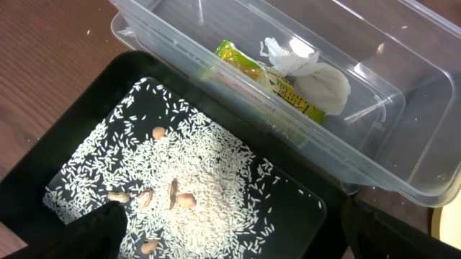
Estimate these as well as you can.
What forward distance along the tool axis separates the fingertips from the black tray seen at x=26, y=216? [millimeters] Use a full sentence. The axial distance from the jaws to the black tray seen at x=26, y=216 is 82 millimeters.
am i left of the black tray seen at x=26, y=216 No
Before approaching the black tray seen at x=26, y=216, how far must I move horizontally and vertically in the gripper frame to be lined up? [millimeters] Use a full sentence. Aligning the claw with the black tray seen at x=26, y=216 in the tool frame takes 185 millimeters to the left and 90 millimeters down.
